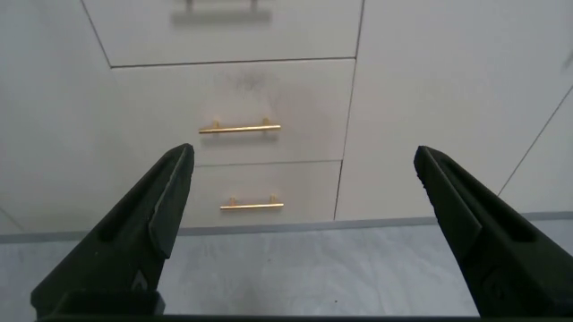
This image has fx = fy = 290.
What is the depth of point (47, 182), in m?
0.67
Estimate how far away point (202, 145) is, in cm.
60.1
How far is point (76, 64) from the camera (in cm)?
47.6
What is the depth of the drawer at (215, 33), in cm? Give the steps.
Actual span ≈ 39.9 cm
Opposite edges: (97, 33), (357, 33)
Span in the image = 357 − 97 = 260 px
Distance = focal length × actual span / span in the image = 290 × 39.9 / 260 = 44.5 cm
